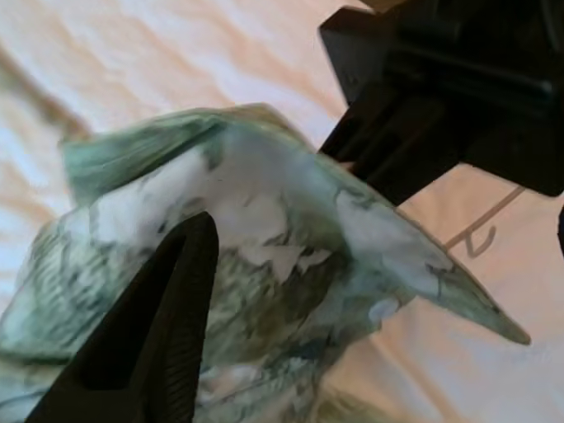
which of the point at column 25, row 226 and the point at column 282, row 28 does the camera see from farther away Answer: The point at column 282, row 28
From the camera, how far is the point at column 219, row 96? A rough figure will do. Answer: Roughly 55 cm
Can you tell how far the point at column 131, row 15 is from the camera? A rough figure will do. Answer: Roughly 60 cm
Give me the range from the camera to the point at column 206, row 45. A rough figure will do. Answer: Roughly 58 cm
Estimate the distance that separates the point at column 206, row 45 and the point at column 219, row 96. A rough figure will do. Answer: Roughly 7 cm
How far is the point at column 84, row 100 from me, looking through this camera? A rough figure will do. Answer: Roughly 56 cm
